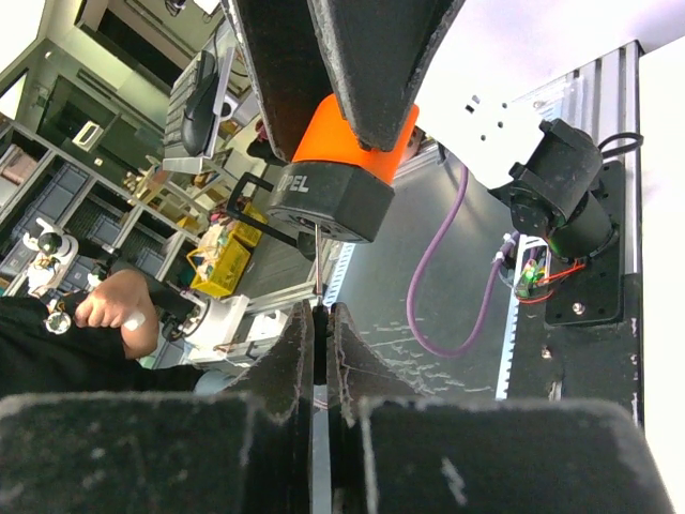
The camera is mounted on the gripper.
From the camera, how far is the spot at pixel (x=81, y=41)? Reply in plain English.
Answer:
Somewhere near 3.97 metres.
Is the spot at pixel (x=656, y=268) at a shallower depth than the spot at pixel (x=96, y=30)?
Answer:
Yes
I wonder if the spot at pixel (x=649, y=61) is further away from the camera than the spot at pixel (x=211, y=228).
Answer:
No
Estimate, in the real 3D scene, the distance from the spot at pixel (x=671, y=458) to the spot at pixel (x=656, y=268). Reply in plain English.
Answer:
Approximately 0.17 metres.
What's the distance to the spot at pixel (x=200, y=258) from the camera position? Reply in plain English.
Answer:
That's 3.65 metres.
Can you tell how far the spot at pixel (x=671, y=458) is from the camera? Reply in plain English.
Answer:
0.34 metres.
